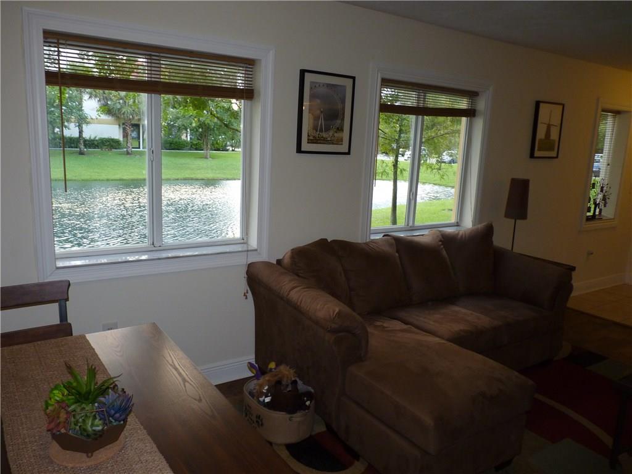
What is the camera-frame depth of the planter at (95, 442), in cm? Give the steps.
Edges: (51, 436), (127, 424)
Actual size across the line of sight ~ 20.9 cm
Size in the image = sqrt((127 - 51)**2 + (436 - 424)**2) = 77 px
Focal length ~ 490 px
Depth = focal length * actual size / size in the image = 490 * 20.9 / 77 = 133.0 cm
